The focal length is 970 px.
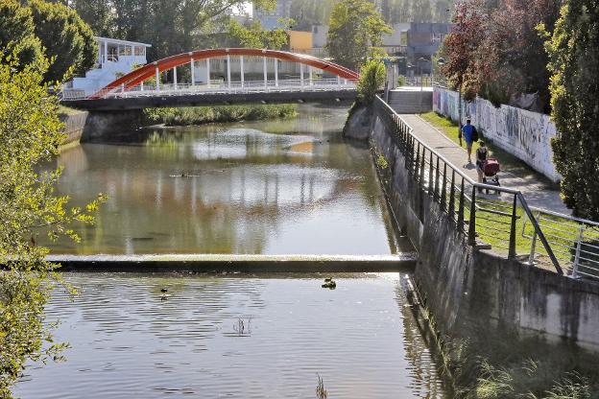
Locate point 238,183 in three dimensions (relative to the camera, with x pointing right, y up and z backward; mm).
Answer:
(-2765, 718, -43969)

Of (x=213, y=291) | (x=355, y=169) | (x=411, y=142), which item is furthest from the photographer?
(x=355, y=169)

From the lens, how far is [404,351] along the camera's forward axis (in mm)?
19328

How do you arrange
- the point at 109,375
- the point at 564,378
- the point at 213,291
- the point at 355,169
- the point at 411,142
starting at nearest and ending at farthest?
the point at 564,378, the point at 109,375, the point at 213,291, the point at 411,142, the point at 355,169

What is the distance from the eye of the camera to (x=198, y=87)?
72.4 metres

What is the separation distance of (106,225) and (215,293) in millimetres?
10390

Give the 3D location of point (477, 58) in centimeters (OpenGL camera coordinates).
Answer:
(724, 572, -3941)

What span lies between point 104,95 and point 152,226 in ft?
134

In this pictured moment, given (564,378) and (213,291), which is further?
(213,291)

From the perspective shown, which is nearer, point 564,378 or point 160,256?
point 564,378

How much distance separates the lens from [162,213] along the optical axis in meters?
35.4

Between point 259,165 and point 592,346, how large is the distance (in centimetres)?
3760

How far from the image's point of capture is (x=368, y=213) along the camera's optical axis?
116 ft

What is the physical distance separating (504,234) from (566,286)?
474 cm

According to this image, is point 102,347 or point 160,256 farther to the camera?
point 160,256

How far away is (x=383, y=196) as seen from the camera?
131 feet

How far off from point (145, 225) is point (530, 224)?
1576 centimetres

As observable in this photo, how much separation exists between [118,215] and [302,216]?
21.7 feet

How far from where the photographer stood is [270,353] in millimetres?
19000

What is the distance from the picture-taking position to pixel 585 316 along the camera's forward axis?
14.4 metres

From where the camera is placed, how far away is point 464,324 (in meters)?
17.3

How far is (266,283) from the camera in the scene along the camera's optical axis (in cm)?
2456

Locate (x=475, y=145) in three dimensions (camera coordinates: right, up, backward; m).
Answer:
(7.55, 2.32, -41.53)
